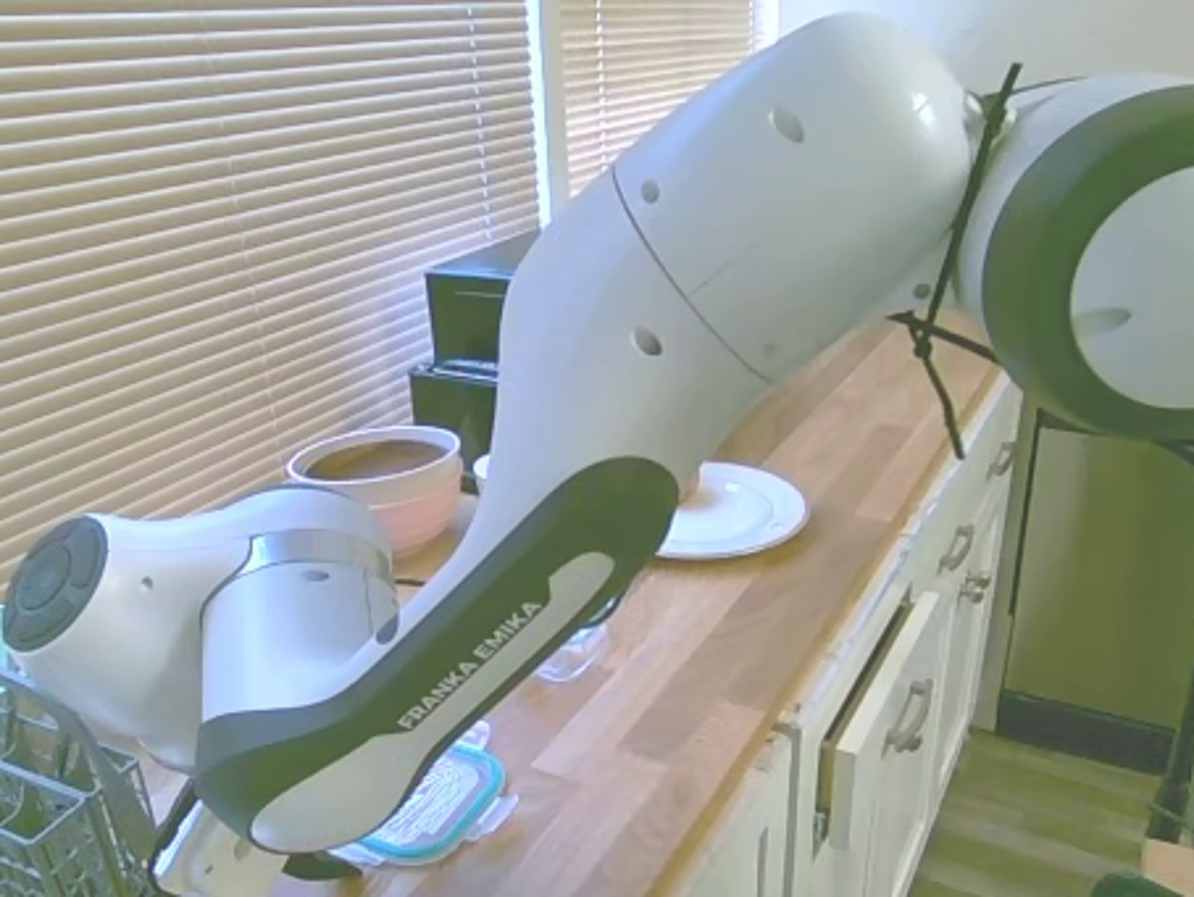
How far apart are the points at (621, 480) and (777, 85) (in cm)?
14.3
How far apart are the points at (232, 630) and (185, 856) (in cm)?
18.9
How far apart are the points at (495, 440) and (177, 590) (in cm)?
18.4
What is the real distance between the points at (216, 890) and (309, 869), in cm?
8.9
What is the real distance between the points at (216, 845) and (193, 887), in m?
0.026
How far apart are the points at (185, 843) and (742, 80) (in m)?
0.488
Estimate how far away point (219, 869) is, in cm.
59.9
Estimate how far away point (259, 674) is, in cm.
44.9
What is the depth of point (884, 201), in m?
0.343
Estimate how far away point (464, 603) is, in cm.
39.5
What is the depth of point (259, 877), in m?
0.630
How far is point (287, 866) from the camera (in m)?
0.663
